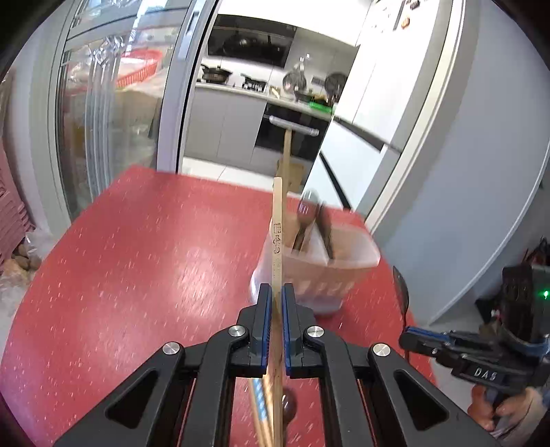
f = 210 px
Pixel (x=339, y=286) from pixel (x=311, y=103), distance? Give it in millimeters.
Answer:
approx. 1884mm
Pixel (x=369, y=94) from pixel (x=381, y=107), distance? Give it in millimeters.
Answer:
approx. 192mm
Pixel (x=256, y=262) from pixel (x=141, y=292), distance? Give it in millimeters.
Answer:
approx. 217mm
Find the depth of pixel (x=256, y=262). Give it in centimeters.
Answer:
approx. 39.9cm
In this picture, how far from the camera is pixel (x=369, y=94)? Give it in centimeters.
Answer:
approx. 76.0cm
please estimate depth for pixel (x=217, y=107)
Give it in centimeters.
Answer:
approx. 166.1cm
